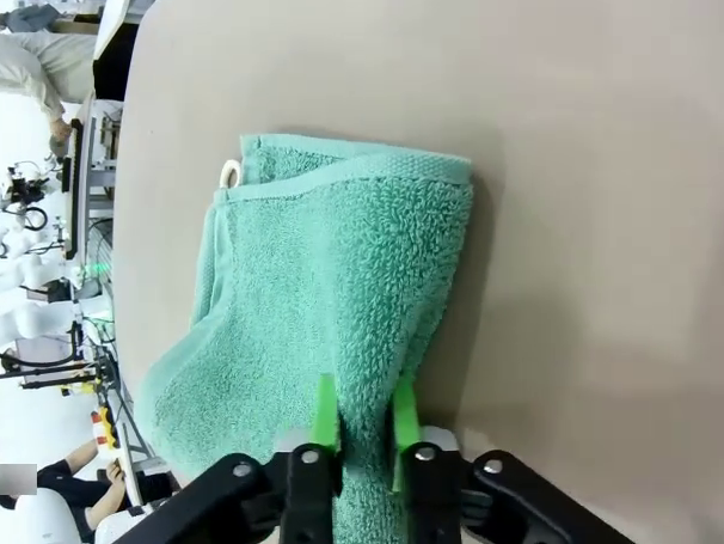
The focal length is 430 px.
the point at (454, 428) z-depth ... 0.14 m.
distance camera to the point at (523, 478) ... 0.09 m.
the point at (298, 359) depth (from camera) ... 0.18 m.
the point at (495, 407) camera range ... 0.13 m.
